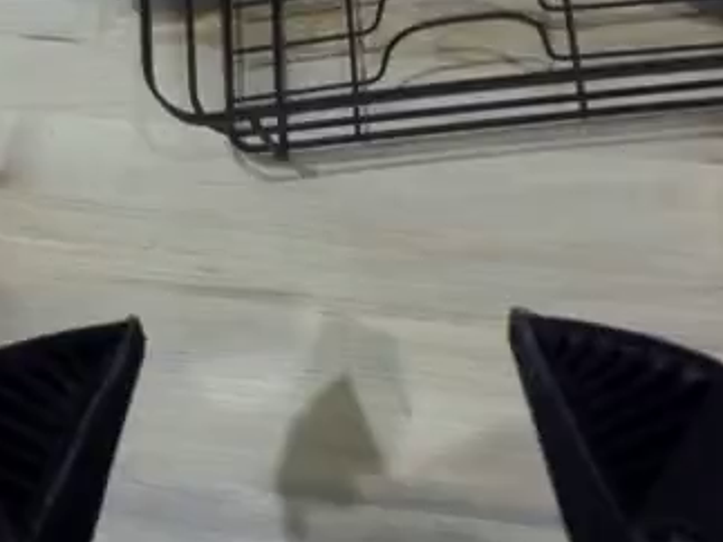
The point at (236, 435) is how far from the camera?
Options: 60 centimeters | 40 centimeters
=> 40 centimeters
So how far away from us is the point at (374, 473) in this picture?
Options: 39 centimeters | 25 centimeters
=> 39 centimeters
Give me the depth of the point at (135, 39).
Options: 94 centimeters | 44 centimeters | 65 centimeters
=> 44 centimeters
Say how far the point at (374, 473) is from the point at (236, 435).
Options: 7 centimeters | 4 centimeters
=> 7 centimeters
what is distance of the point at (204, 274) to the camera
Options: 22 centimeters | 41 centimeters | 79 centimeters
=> 41 centimeters
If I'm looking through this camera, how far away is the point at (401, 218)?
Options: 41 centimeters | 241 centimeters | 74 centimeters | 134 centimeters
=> 41 centimeters
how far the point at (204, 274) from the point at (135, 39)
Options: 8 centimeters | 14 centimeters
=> 14 centimeters
